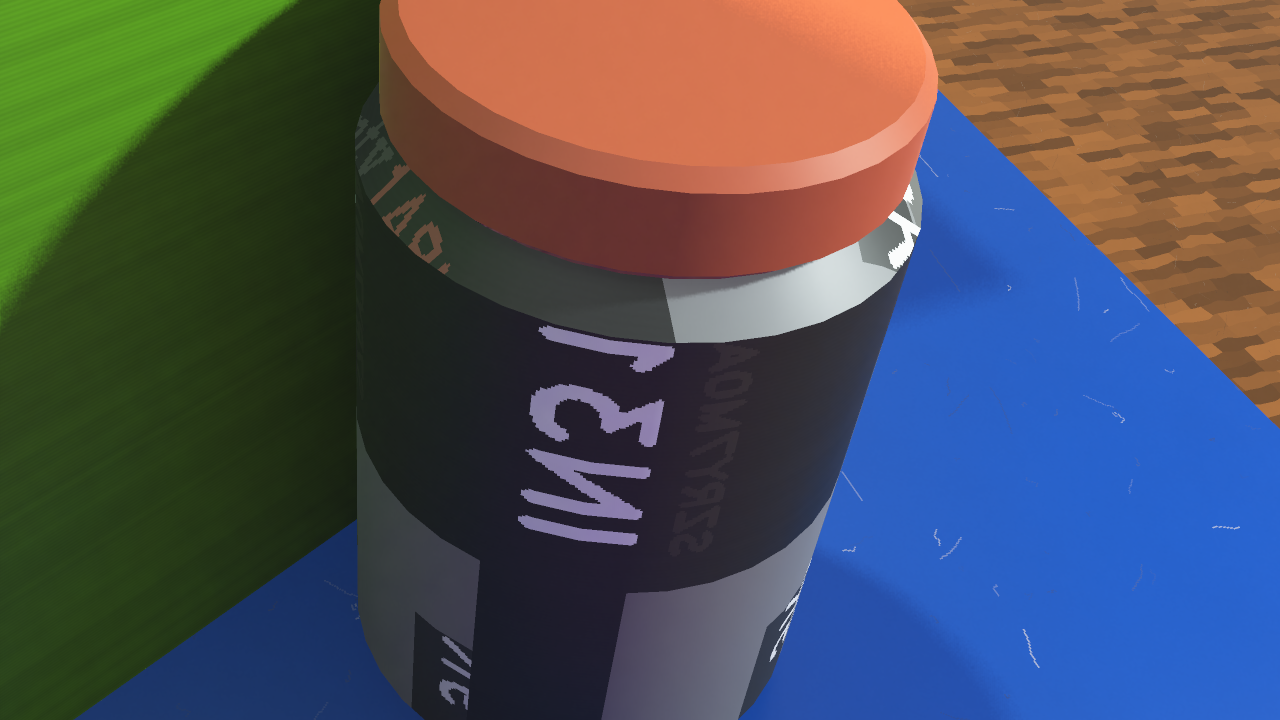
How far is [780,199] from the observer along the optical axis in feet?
0.48

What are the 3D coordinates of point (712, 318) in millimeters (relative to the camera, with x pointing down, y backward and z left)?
(-5, -155, -8)

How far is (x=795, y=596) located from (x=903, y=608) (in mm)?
46

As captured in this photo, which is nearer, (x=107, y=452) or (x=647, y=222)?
(x=647, y=222)

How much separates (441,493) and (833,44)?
0.07 metres

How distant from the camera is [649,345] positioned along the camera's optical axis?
15.4 cm

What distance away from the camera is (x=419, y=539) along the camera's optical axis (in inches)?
7.50

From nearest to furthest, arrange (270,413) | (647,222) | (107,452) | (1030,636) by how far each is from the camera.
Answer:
(647,222), (107,452), (270,413), (1030,636)

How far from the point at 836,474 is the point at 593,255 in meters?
0.06

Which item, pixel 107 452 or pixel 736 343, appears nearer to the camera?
pixel 736 343

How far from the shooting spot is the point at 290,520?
0.770 ft

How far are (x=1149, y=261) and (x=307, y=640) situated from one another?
133.7cm

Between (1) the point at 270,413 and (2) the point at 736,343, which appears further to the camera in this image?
(1) the point at 270,413

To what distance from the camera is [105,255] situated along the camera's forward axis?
6.76 inches

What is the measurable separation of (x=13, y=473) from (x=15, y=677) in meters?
0.04

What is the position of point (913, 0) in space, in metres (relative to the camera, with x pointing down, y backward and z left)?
(-0.456, -1.790, -0.347)

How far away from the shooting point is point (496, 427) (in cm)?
16.8

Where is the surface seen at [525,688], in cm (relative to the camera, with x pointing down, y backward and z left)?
(4.6, -19.9, 1.6)

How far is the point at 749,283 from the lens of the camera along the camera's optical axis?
157 mm

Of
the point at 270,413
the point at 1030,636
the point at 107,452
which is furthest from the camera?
the point at 1030,636

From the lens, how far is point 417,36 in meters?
0.16

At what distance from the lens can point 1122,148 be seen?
1588mm
